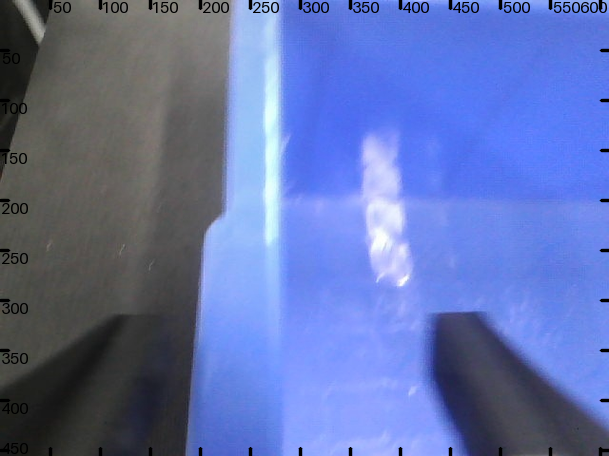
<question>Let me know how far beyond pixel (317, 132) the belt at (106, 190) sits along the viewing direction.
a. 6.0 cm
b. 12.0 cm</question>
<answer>a. 6.0 cm</answer>
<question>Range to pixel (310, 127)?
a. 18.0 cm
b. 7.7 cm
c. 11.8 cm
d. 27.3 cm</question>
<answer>d. 27.3 cm</answer>
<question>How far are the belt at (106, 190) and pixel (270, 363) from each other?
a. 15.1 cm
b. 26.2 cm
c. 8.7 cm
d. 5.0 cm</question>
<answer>b. 26.2 cm</answer>
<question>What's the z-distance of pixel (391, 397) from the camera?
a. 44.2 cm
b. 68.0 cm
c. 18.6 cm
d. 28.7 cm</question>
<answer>d. 28.7 cm</answer>
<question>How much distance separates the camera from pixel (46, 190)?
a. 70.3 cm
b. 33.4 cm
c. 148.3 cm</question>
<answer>b. 33.4 cm</answer>
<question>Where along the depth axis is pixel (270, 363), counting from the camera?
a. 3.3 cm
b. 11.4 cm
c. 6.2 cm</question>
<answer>b. 11.4 cm</answer>
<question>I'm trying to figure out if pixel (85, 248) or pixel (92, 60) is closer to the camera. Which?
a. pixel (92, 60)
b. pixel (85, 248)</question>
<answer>b. pixel (85, 248)</answer>
